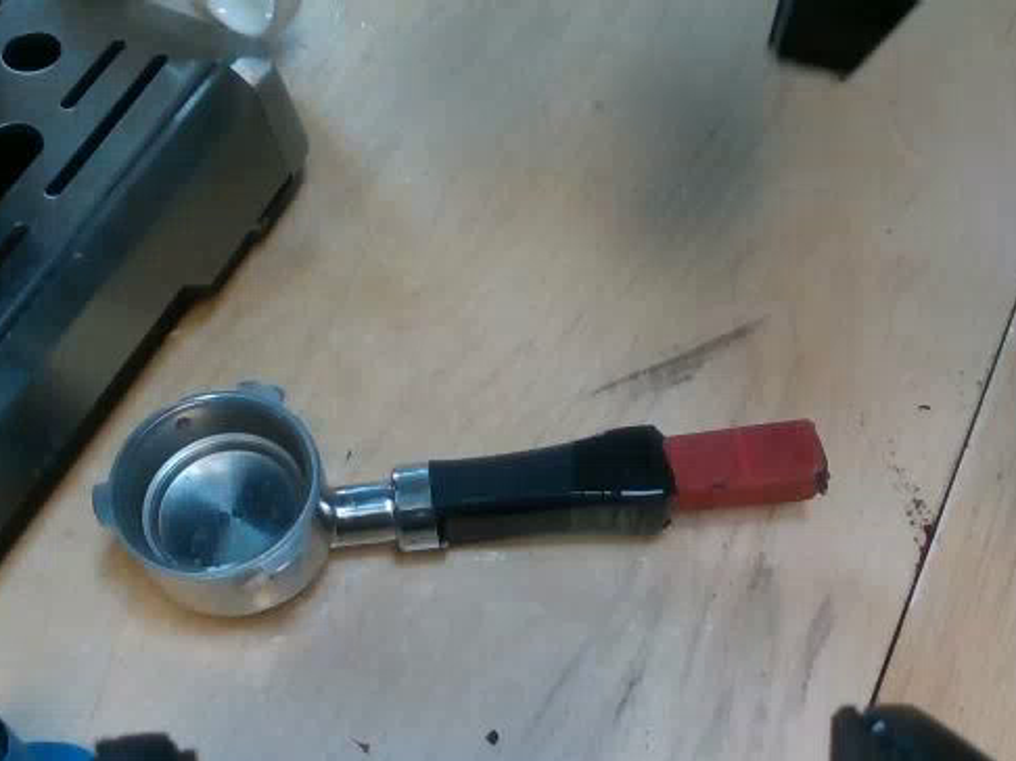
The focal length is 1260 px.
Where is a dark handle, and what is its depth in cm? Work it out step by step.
Location: (609, 481)
Opposite edges: (438, 514), (671, 475)
Size in pixels = √((671 - 438)² + (514 - 475)²) = 236 px
Real size ≈ 6.9 cm
Depth = focal length · real size / size in pixels = 1260 · 6.9 / 236 = 36.8 cm
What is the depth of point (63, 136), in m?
0.39
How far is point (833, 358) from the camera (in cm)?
42.1
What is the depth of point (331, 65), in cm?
49.1
